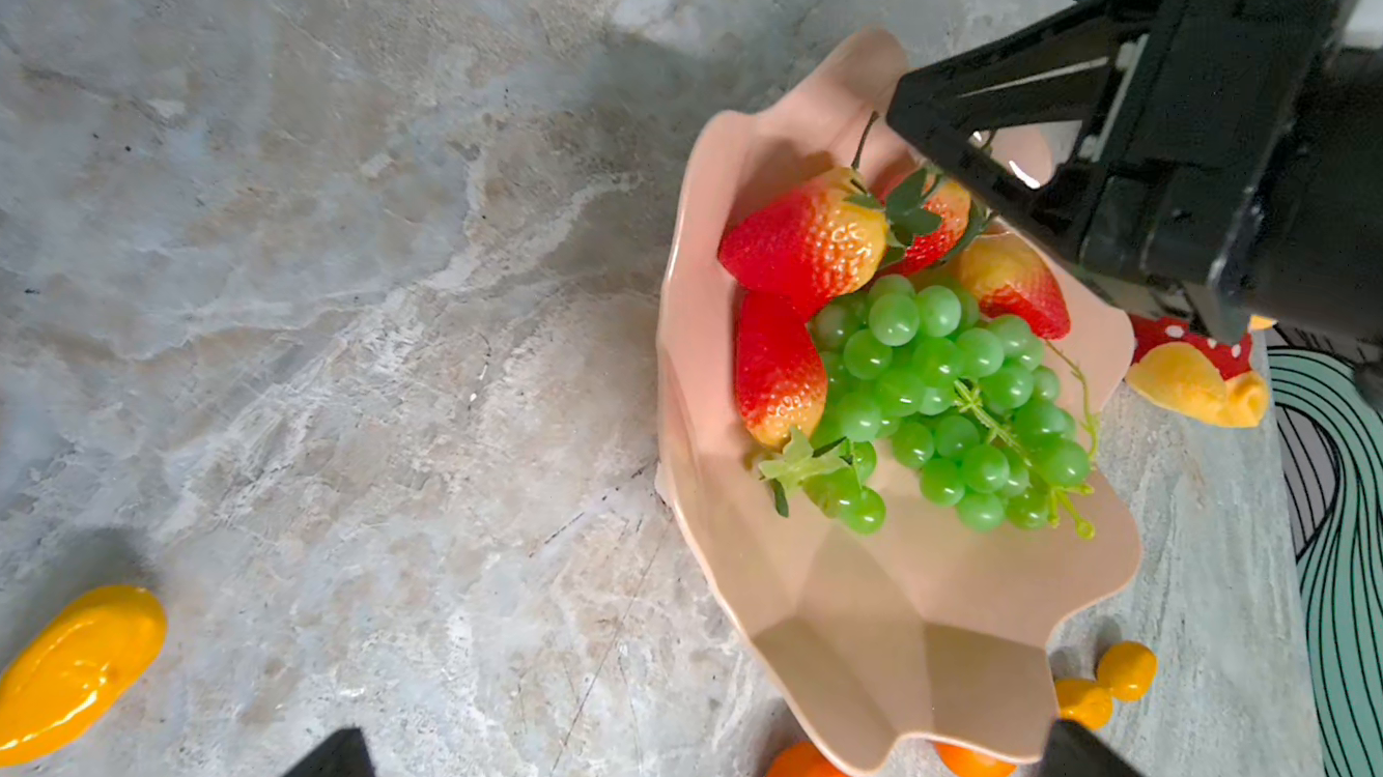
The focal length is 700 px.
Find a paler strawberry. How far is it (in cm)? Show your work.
Position in the image: (775, 364)
Opposite edges: (734, 370), (824, 370)
Span in pixels = 824 - 734 = 90 px
Real span ≈ 3.3 cm
Depth = focal length · real span / span in pixels = 700 · 3.3 / 90 = 25.7 cm
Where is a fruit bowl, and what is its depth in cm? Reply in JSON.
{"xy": [901, 628], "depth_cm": 27.8}
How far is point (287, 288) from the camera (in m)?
0.207
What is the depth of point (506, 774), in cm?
21.9
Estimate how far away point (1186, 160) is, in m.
0.147
